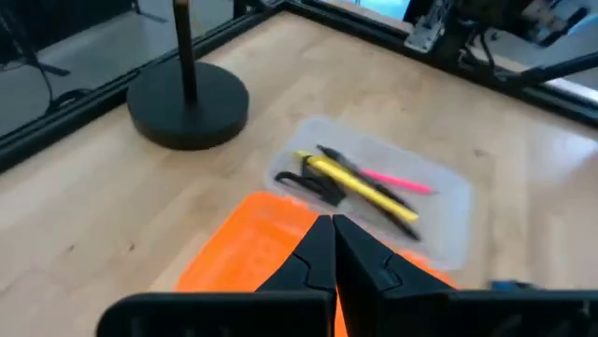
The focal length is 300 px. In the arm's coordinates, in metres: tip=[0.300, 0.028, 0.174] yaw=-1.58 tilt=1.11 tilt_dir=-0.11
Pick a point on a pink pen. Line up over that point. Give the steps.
Pink pen: at (397, 180)
Where the gripper would land: below the image
Gap right in the image ≈ 0.143 m
Gap up in the image ≈ 0.190 m
Image right, in the arm's axes = (cos(yaw), sin(yaw)) = (cos(-1.58), sin(-1.58)) = (-0.009, -1.000)
Image up, in the arm's axes = (-sin(yaw), cos(yaw)) = (1.000, -0.009)
Move = gap right × image right + gap up × image up = 0.143 × (-0.009, -1.000) + 0.190 × (1.000, -0.009) = (0.189, -0.145) m
Goal = tip + move = (0.300, 0.028) + (0.189, -0.145) = (0.489, -0.117) m
Length of the move = √(0.189² + (-0.145)²) = 0.238 m
Lined up before moving (within 0.02 m)? 0.238 ≥ 0.02, so no
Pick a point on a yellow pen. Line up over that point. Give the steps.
Yellow pen: at (360, 183)
Where the gripper would land: below the image
Gap right in the image ≈ 0.088 m
Gap up in the image ≈ 0.168 m
Image right, in the arm's axes = (cos(yaw), sin(yaw)) = (cos(-1.58), sin(-1.58)) = (-0.009, -1.000)
Image up, in the arm's axes = (-sin(yaw), cos(yaw)) = (1.000, -0.009)
Move = gap right × image right + gap up × image up = 0.088 × (-0.009, -1.000) + 0.168 × (1.000, -0.009) = (0.167, -0.090) m
Goal = tip + move = (0.300, 0.028) + (0.167, -0.090) = (0.467, -0.062) m
Length of the move = √(0.167² + (-0.090)²) = 0.190 m
Lined up before moving (within 0.02 m)? 0.190 ≥ 0.02, so no
